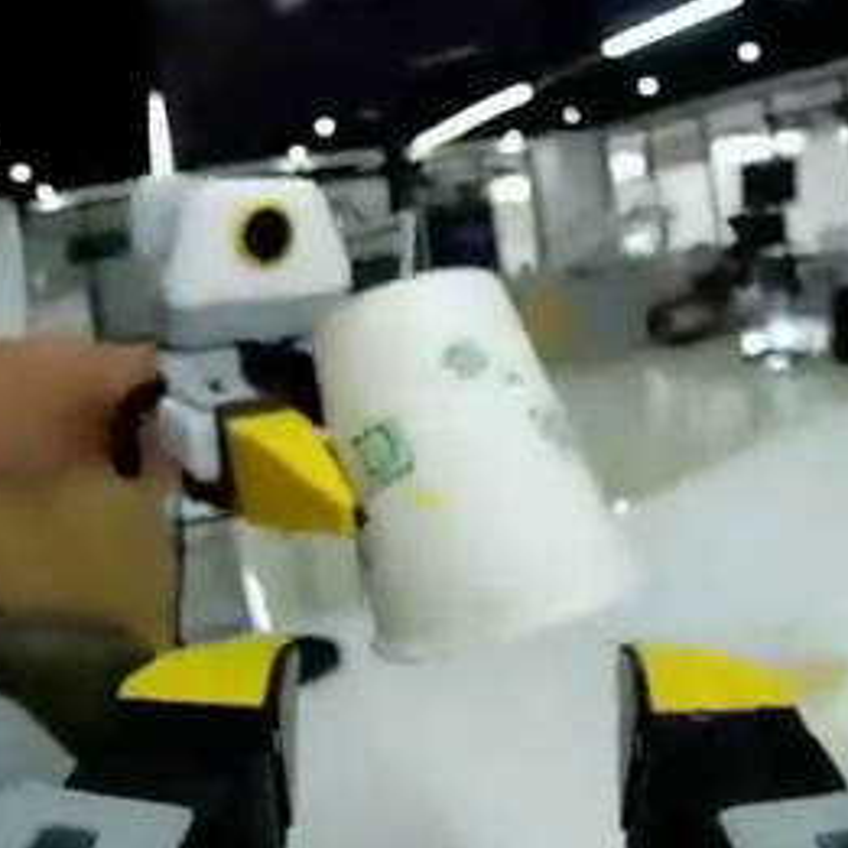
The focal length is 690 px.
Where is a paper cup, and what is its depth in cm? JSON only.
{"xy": [492, 544], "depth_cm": 13.9}
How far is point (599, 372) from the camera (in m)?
5.480
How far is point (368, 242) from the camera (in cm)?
83.8
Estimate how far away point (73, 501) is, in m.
1.720
